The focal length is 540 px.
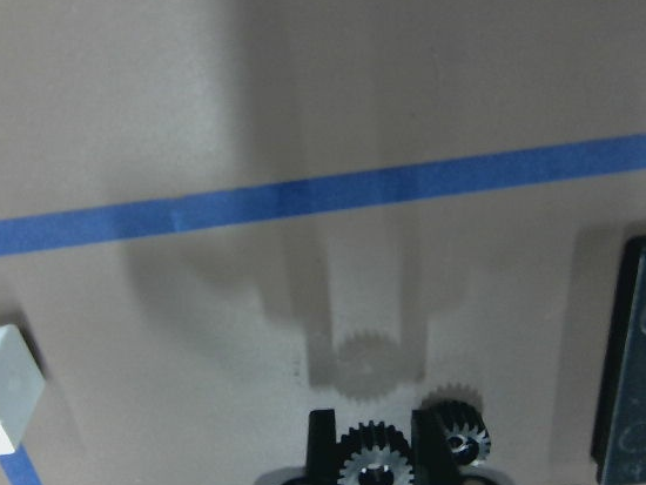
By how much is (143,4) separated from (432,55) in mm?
67

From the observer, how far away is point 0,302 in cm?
15.2

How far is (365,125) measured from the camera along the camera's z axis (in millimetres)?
136

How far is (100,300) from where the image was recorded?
0.153 meters

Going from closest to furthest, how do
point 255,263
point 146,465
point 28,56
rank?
1. point 28,56
2. point 255,263
3. point 146,465

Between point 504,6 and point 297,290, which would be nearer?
point 504,6

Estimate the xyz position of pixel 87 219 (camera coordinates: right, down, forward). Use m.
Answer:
(-0.061, -0.006, 0.143)

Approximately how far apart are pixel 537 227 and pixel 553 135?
25mm

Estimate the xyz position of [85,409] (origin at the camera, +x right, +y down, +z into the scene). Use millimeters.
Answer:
(-73, 51, 168)

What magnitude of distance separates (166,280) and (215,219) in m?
0.023

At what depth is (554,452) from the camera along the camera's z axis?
7.27 inches

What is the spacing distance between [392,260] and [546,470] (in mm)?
101

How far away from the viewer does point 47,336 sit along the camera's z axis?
15.7 centimetres

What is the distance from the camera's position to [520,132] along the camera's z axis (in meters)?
0.139

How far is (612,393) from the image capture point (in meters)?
0.165

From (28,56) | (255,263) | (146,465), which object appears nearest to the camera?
(28,56)

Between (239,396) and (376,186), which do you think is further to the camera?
(239,396)

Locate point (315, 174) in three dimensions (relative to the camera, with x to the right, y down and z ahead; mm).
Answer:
(-2, -18, 141)

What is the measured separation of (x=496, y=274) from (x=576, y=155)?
0.038 metres

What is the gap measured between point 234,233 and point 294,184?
0.021 m

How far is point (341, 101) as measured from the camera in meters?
0.134

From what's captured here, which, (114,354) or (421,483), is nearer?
(421,483)

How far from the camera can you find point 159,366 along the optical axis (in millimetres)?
163
